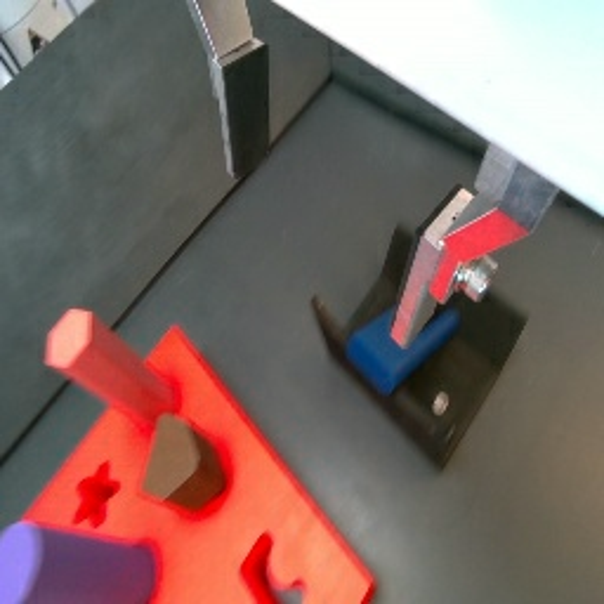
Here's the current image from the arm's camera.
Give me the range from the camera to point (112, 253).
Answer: Roughly 41.7 cm
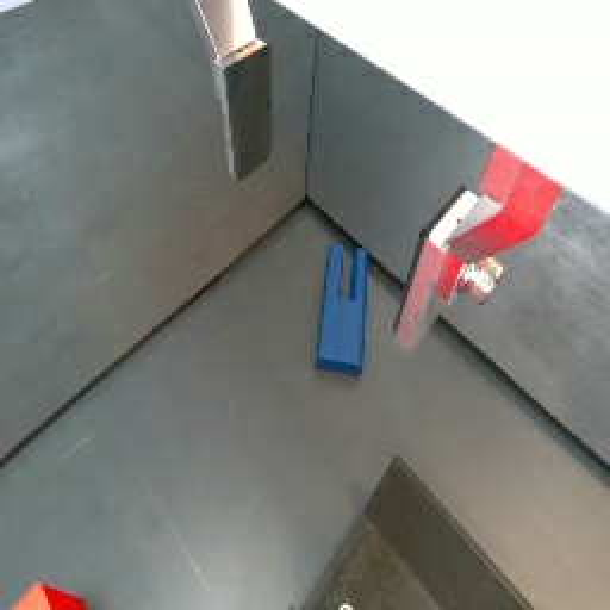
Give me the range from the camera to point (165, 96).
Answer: Roughly 32.8 cm
